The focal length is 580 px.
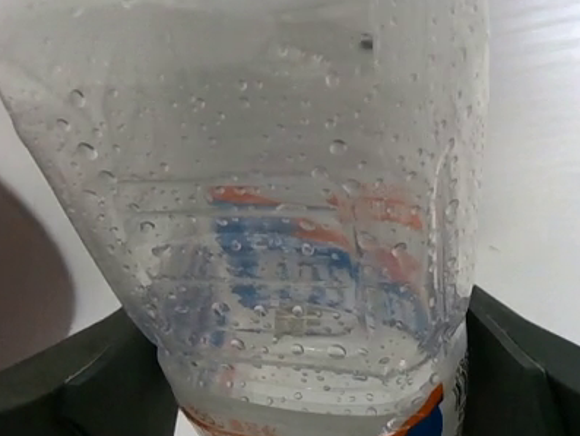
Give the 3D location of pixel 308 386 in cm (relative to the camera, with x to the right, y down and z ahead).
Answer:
(0.3, 2.9, 9.9)

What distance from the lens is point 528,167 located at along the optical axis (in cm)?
16.9

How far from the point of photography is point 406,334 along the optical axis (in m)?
0.094

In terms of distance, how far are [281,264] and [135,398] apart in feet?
0.120

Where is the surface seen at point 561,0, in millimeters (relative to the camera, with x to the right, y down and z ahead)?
(67, -53, 135)

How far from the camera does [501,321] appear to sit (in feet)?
0.343

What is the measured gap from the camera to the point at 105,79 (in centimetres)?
8.8

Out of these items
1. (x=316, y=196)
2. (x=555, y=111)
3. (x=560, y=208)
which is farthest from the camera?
(x=560, y=208)

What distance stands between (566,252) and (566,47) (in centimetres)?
7.6

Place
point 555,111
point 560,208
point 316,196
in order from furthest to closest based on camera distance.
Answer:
point 560,208 → point 555,111 → point 316,196

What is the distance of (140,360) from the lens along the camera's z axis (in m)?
0.105

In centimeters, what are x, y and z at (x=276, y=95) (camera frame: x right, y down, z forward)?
(-0.2, -1.8, 8.4)

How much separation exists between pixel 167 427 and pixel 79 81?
0.074 metres

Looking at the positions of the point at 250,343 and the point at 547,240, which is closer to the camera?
the point at 250,343

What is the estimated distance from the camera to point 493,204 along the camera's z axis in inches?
7.08

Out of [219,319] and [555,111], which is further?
[555,111]

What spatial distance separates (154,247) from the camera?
0.310 feet

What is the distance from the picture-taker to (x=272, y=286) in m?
0.093

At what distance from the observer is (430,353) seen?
0.097 meters

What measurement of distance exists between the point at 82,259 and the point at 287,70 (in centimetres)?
16.8

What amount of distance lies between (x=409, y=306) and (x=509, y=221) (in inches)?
4.16

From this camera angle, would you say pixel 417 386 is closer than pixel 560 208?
Yes
